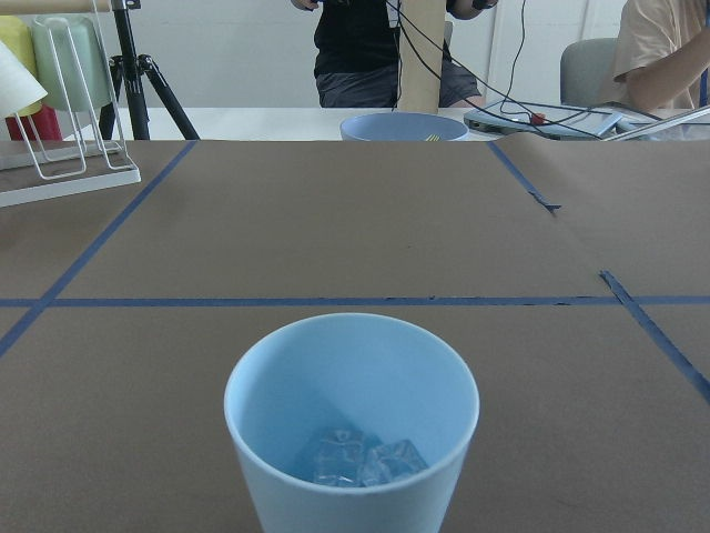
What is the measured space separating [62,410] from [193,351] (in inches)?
2.88

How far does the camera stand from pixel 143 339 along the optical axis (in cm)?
32.0

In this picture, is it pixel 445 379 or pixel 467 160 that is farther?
pixel 467 160

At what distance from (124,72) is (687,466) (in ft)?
2.78

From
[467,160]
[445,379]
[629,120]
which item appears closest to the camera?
[445,379]

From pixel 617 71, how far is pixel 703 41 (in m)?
0.20

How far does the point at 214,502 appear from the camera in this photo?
221 mm

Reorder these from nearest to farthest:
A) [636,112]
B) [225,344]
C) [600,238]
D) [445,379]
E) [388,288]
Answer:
[445,379]
[225,344]
[388,288]
[600,238]
[636,112]

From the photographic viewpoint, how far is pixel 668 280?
0.39 m

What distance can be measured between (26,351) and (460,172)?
1.491 ft

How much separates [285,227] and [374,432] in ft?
0.94

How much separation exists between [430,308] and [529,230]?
0.532ft

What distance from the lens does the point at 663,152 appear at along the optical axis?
66.5 centimetres

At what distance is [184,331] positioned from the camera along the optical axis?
327mm

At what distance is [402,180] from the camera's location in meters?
0.57

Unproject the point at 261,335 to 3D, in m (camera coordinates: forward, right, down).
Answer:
(0.323, -0.059, 0.041)

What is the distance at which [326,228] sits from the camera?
0.46 m

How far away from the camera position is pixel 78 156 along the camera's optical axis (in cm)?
60.7

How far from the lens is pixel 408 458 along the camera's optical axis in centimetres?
19.5

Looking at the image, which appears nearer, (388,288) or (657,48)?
(388,288)

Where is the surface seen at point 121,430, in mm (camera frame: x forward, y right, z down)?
(256, -116, 80)

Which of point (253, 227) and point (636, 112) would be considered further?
point (636, 112)

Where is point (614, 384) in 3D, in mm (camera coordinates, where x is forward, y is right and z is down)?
(287, 144, 64)
